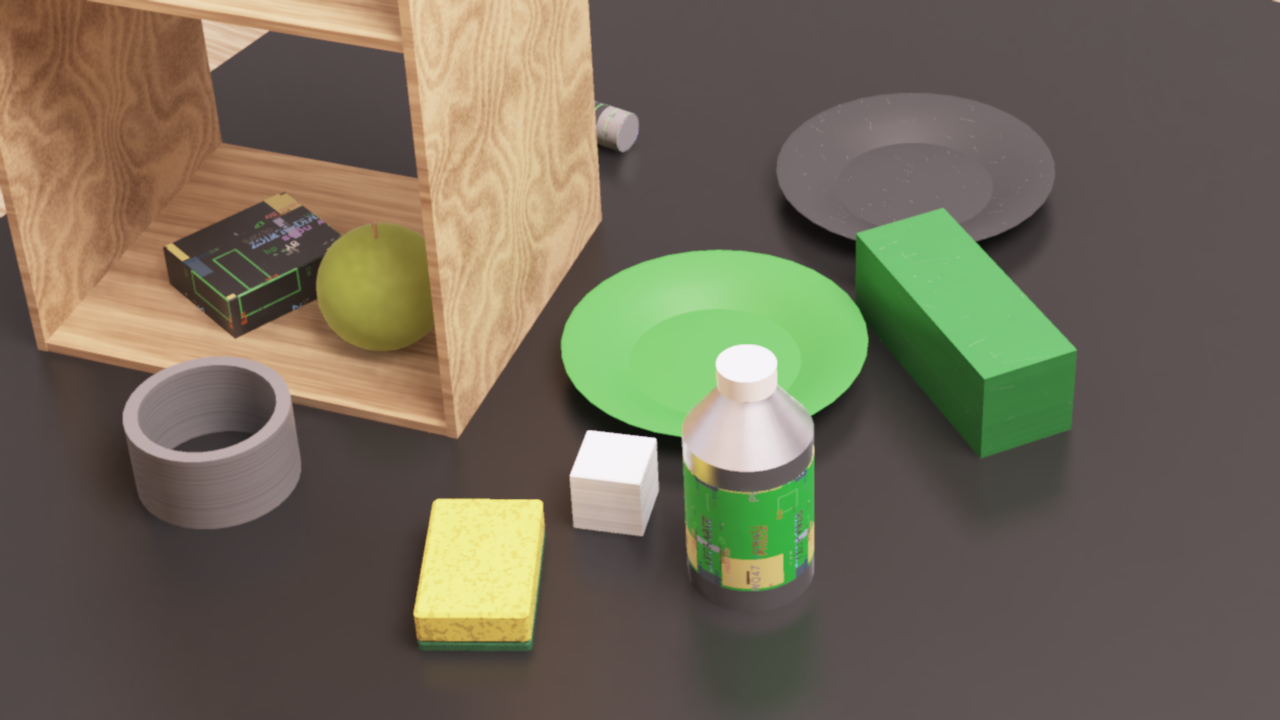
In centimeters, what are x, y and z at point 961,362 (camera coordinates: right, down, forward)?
(17.6, 0.1, 144.5)

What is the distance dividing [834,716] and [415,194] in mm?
519

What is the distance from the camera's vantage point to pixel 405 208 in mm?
1661

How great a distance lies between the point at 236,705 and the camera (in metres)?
1.33

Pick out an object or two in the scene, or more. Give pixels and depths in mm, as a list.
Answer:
- block (965, 332): 1456 mm

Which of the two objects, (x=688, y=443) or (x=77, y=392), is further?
(x=77, y=392)

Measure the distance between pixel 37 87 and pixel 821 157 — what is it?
49.1 cm

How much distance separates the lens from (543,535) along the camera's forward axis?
4.641ft

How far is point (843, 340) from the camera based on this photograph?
152.2cm

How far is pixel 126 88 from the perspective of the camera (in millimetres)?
1600

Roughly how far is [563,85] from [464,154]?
142 millimetres

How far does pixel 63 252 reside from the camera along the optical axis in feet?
5.14

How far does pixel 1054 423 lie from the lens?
1466mm

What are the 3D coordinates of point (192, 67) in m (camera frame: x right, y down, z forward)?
(-0.284, -0.185, 1.673)

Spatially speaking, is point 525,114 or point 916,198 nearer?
point 525,114

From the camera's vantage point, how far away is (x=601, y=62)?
1800 millimetres

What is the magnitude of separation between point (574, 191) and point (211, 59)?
68.72 inches

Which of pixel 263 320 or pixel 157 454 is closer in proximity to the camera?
pixel 157 454
